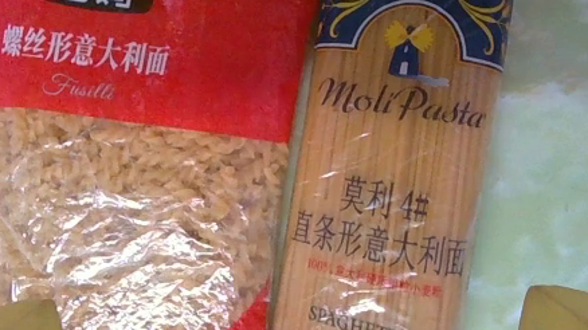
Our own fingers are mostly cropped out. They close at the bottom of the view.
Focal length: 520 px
- Tell me how far the end effector's fingertips are from the wide red bag at [117, 95].
(a) 1.5 cm (b) 7.0 cm (c) 3.2 cm (d) 15.3 cm
- (d) 15.3 cm
